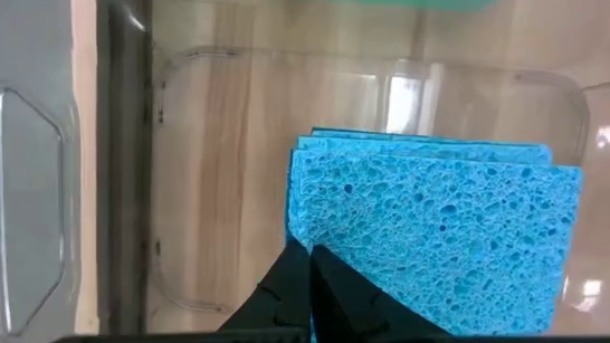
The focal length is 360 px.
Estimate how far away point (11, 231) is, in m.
0.221
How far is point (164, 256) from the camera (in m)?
0.221
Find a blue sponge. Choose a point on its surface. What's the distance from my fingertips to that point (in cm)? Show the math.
Where the fingertips would meet: at (313, 258), depth ~ 11.0 cm
Blue sponge: at (449, 227), depth ~ 11.4 cm
Forward = object depth - fingertip depth = 11.4 - 11.0 = 0.4 cm
Right of the fingertips ~ 4.4 cm
Down from the fingertips ~ -0.9 cm
Total distance = sqrt(forward**2 + right**2 + down**2) = sqrt(0.4**2 + 4.4**2 + (-0.9)**2) = 4.5 cm
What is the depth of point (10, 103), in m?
0.209
